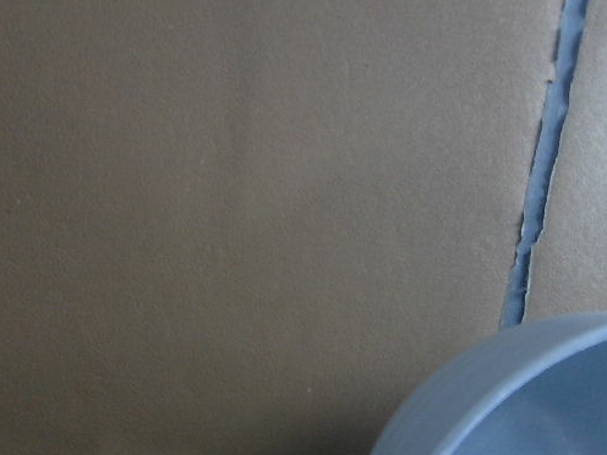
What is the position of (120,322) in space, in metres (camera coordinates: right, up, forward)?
(-0.050, -0.026, 0.157)

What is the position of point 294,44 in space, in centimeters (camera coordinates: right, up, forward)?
(-0.3, 5.2, 16.5)

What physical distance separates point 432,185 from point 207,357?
0.087 meters

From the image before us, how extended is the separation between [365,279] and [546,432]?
7.7 centimetres

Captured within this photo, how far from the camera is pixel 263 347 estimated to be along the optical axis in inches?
6.62

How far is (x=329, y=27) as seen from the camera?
6.59 inches

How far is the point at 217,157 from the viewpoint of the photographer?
0.161 meters

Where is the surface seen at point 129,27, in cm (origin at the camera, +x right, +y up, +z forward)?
(-4.6, 5.3, 15.3)

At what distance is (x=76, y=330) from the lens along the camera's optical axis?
154 mm

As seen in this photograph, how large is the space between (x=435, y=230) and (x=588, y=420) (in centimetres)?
7.7

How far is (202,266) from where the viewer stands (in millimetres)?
162

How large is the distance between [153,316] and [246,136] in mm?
57

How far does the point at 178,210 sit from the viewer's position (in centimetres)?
15.9

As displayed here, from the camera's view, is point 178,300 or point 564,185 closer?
point 178,300

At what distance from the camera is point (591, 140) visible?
0.640ft

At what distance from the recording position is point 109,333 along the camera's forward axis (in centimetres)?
15.6

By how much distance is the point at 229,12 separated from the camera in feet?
0.523

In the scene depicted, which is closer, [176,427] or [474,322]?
[176,427]

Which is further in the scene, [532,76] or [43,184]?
[532,76]

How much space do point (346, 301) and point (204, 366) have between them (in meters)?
0.047

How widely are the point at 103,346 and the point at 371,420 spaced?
85 millimetres
